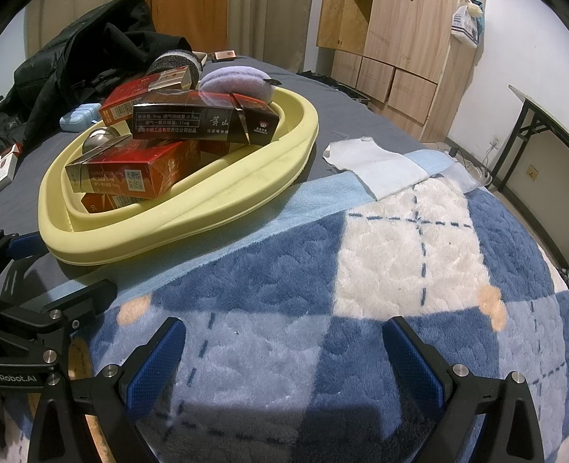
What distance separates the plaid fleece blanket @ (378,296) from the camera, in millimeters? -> Around 114 millimeters.
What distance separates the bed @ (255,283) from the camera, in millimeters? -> Around 120 millimeters.
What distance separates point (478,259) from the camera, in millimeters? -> Around 123 millimeters.
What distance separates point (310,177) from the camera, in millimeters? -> Around 178 millimeters.
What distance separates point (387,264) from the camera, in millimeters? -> Around 126 millimeters.
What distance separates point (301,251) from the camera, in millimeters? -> Around 133 millimeters.
